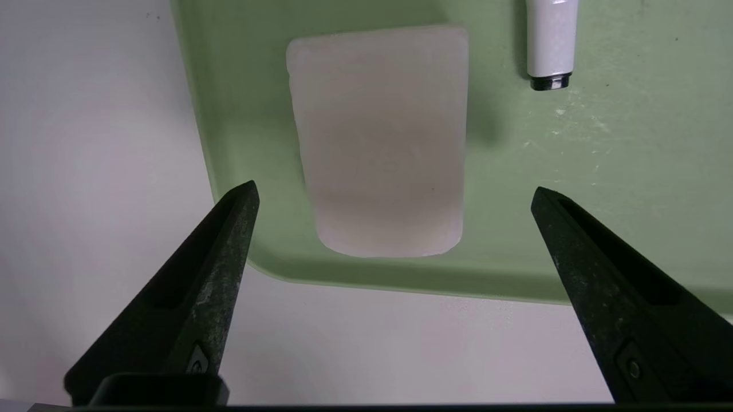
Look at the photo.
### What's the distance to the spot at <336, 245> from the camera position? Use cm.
15.2 centimetres.

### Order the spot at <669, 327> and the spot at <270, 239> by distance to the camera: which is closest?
The spot at <669, 327>.

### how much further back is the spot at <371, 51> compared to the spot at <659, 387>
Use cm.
4.4 centimetres.

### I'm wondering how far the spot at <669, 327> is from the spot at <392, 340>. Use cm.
16.2 centimetres.

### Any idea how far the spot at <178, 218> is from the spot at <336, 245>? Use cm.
9.5 centimetres.

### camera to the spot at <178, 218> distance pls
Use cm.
19.2 centimetres.

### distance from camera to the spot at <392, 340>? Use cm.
21.7 centimetres.

